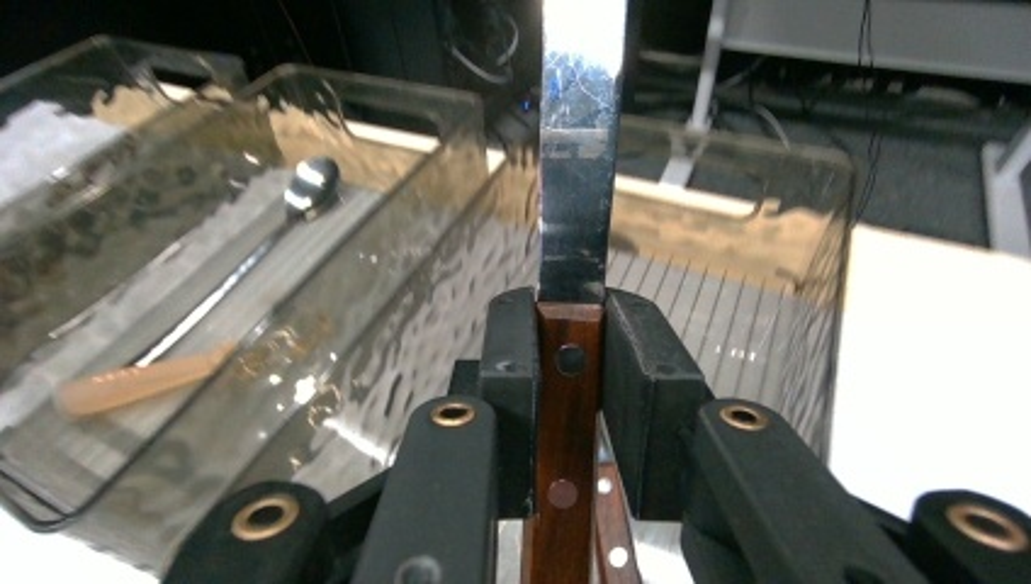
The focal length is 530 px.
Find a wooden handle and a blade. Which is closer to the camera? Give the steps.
Wooden handle: at (108, 390), depth: about 25.6 cm
Blade: at (584, 25), depth: about 8.3 cm
Compare the depths: 8.3 < 25.6
Answer: blade
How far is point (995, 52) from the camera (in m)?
1.228
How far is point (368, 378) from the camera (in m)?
0.204
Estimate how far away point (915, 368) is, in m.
0.248
